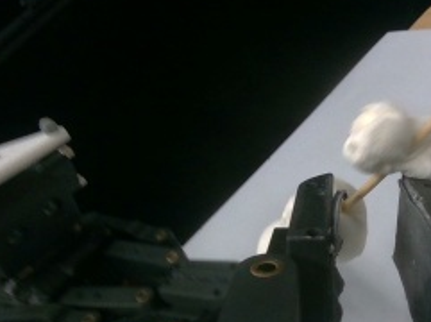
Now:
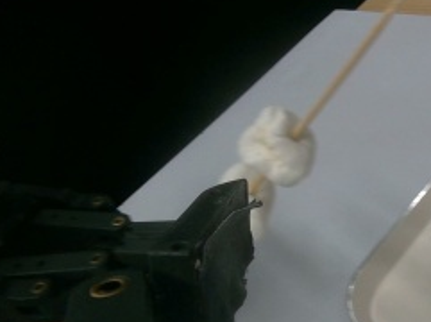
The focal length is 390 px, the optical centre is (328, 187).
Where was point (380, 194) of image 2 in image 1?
out of view
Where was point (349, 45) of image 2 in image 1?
[403, 64]
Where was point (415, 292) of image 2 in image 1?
out of view
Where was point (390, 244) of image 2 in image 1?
out of view
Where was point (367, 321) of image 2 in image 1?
out of view
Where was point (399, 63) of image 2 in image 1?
out of view
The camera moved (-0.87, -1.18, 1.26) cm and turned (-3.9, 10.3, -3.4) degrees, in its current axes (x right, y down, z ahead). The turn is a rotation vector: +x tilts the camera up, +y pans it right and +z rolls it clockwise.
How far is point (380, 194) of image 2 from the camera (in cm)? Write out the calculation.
Same point in image 1: out of view, so can't triangulate
Depth ≈ 29.3 cm
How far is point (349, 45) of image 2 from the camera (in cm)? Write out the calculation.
Same point in image 1: (403, 64)
Lens distortion: small
Without the rotation = (403, 64) rotated by (3.9, -10.3, 3.4) degrees = (341, 40)
Parallax in x = 341 - 349 = -8 px, too small to triangulate
Depth ≈ 45.3 cm
